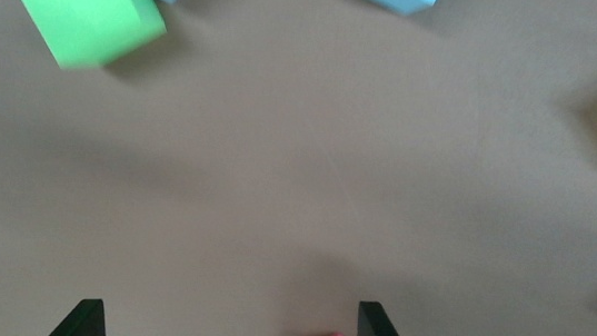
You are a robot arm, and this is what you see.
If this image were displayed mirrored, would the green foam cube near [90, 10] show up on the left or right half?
right

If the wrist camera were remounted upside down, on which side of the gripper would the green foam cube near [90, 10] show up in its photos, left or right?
right

